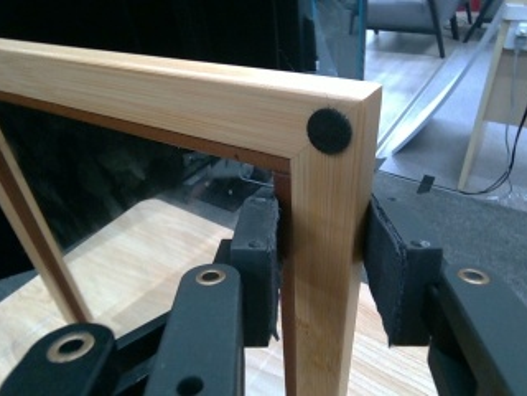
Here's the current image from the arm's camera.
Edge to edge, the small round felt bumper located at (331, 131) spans 1.0 centimeters.
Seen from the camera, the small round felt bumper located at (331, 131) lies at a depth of 7.9 centimeters.
